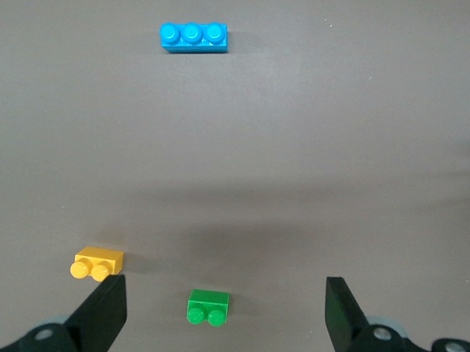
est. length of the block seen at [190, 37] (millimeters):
93
